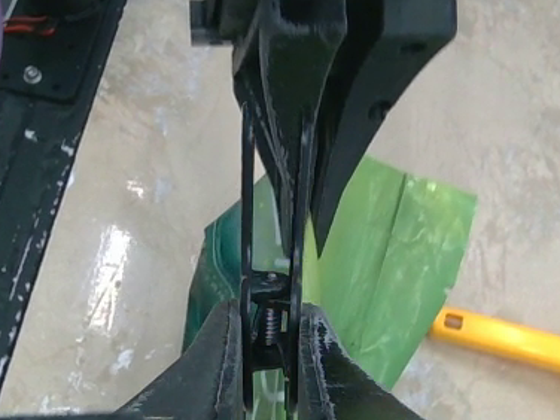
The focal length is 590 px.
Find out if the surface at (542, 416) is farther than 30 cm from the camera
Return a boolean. true
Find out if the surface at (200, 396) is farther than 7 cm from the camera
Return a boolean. true
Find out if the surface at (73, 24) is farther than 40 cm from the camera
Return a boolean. true
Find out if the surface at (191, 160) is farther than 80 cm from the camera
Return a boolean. false
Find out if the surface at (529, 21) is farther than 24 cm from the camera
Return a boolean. true
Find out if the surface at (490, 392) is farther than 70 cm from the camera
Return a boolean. false
